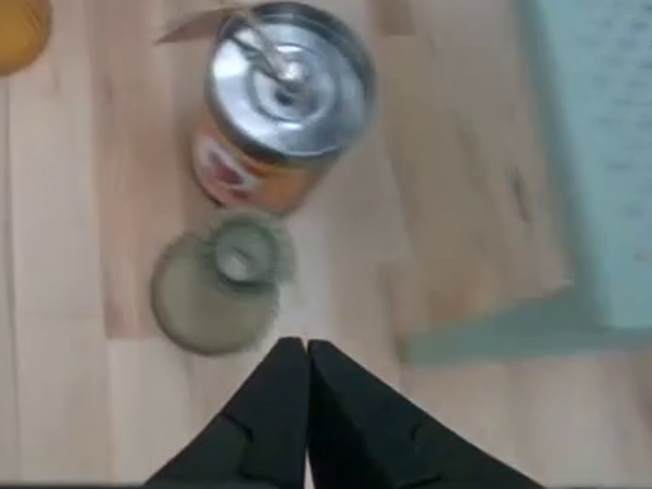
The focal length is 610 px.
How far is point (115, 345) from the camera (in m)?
0.303
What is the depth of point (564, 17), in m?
0.212
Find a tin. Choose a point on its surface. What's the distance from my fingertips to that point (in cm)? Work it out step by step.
Where the fingertips would meet: at (309, 365), depth ≈ 10.9 cm
Tin: at (291, 73), depth ≈ 25.9 cm
Forward = object depth - fingertip depth = 25.9 - 10.9 = 15.0 cm
Right of the fingertips ≈ 0.7 cm
Down from the fingertips ≈ -9.9 cm
Distance = sqrt(forward^2 + right^2 + down^2) = sqrt(15.0^2 + 0.7^2 + (-9.9)^2) = 18.0 cm
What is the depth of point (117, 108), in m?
0.334
